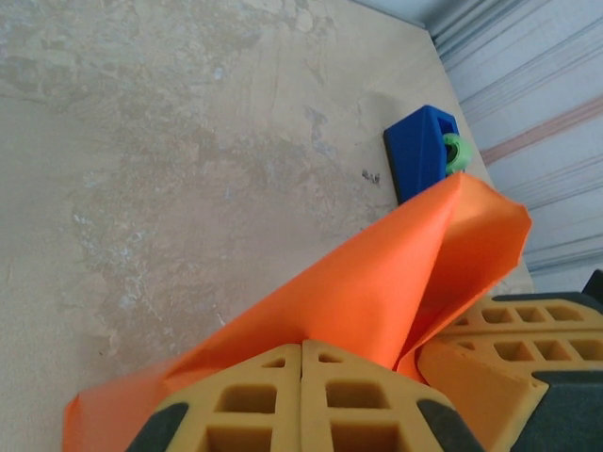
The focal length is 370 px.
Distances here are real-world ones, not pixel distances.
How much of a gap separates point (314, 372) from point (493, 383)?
7.7 centimetres

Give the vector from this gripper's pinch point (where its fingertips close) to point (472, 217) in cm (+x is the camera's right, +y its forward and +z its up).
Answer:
(4.7, 0.6, 3.6)

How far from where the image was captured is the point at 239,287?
0.904ft

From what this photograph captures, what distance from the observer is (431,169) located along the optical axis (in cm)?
40.3

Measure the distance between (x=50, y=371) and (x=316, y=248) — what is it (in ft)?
0.70

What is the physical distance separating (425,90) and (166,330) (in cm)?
52.7

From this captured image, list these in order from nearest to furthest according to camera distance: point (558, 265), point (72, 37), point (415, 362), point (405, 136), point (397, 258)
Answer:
1. point (397, 258)
2. point (415, 362)
3. point (72, 37)
4. point (405, 136)
5. point (558, 265)

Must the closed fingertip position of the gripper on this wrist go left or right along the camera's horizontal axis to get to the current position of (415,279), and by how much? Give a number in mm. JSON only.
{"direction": "right", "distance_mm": 30}

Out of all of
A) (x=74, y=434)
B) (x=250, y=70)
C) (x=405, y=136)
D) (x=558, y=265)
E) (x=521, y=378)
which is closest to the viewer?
(x=521, y=378)

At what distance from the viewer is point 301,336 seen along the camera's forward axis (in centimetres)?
9.3

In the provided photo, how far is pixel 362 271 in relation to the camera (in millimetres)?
91

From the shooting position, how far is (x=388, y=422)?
0.06 m

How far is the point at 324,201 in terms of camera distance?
0.36 metres

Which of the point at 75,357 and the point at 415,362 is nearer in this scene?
the point at 415,362

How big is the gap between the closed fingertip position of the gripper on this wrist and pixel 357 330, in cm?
1.6

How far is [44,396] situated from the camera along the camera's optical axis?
0.618 feet

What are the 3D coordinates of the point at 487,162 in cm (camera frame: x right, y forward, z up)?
(36.4, 69.9, 11.7)

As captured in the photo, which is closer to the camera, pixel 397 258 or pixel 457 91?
pixel 397 258

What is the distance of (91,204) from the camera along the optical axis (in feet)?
0.76

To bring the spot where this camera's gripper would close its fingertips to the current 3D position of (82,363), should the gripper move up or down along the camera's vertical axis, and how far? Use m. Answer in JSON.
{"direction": "down", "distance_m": 0.044}

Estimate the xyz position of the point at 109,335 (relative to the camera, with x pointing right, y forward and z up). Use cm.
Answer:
(-11.1, 21.5, -6.6)

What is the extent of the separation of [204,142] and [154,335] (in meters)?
0.15

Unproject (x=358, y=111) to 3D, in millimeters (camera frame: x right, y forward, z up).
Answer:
(74, 446, 136)

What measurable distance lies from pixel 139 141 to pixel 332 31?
31.9 centimetres

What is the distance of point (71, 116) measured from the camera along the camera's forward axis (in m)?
0.24

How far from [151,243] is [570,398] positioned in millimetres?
230

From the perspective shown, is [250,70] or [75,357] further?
[250,70]
